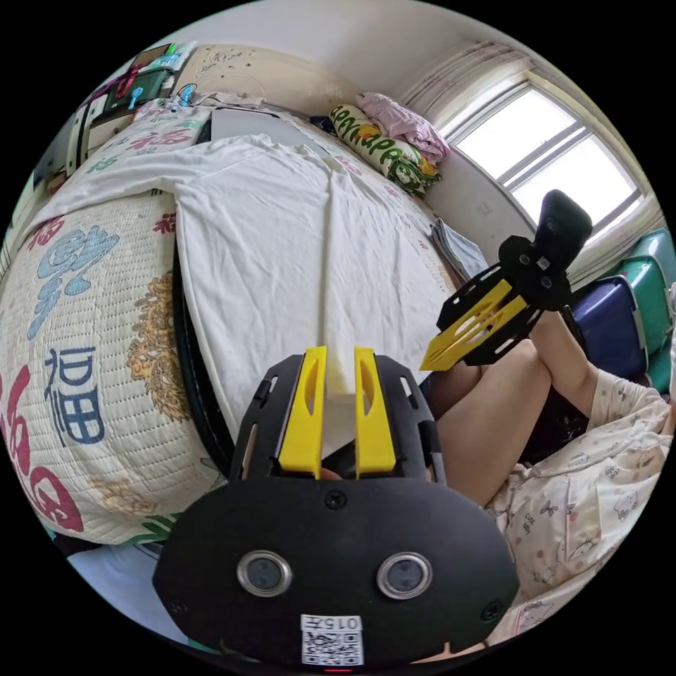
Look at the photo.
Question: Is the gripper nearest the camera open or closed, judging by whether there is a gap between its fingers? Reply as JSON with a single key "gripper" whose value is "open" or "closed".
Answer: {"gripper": "open"}

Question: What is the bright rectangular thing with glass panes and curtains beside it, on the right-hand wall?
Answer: A window

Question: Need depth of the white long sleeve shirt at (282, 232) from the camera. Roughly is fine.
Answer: 28 cm

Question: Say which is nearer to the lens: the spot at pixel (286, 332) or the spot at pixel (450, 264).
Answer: the spot at pixel (286, 332)

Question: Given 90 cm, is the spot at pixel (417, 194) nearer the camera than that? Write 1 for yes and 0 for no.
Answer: 0

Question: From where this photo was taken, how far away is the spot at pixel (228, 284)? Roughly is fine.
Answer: 20 cm

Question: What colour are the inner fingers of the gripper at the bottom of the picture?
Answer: The gripper's inner fingers are yellow.

